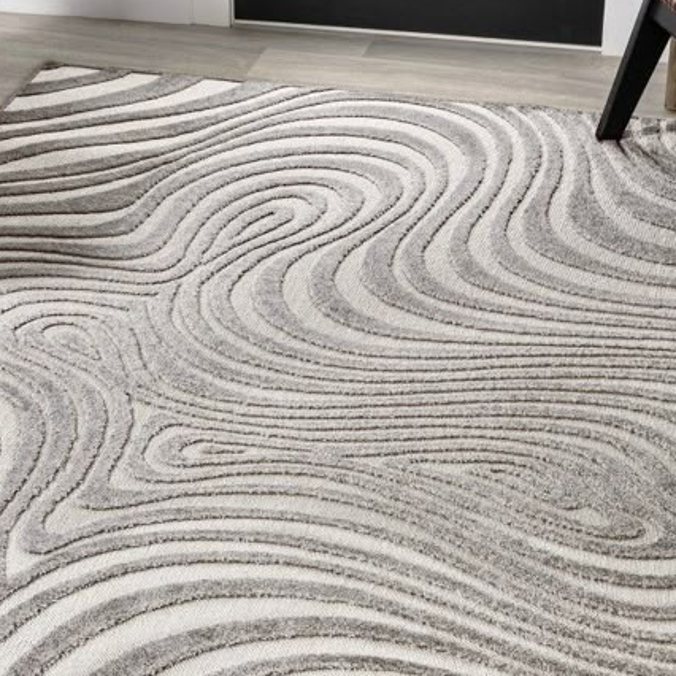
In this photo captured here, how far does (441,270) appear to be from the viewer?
8.82ft

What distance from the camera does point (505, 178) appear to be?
2.97 metres

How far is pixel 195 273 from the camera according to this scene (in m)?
2.67

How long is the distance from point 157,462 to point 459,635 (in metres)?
0.52

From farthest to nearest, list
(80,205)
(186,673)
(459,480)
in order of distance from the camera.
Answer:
(80,205)
(459,480)
(186,673)

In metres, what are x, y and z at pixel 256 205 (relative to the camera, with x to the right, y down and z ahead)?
(-0.14, -0.23, 2.87)

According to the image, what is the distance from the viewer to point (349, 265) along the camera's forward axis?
8.82ft

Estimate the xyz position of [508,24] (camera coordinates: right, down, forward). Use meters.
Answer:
(0.37, -0.67, 3.53)

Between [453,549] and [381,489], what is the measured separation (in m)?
0.16

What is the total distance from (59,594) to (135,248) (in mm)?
912

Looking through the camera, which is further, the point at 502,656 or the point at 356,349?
the point at 356,349

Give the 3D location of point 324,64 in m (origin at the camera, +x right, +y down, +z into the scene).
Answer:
(-0.03, -0.58, 3.44)

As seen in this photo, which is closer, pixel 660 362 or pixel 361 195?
pixel 660 362

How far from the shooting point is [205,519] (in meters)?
2.09

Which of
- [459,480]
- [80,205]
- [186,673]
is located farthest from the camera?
[80,205]

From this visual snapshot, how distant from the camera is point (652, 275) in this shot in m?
2.67

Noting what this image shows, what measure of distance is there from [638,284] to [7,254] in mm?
1049

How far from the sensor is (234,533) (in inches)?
81.5

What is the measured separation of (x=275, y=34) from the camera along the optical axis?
3611 mm

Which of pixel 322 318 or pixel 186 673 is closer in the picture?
pixel 186 673

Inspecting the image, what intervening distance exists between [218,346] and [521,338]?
47 centimetres

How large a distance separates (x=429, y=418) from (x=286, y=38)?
151cm

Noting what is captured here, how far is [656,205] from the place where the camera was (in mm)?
2879
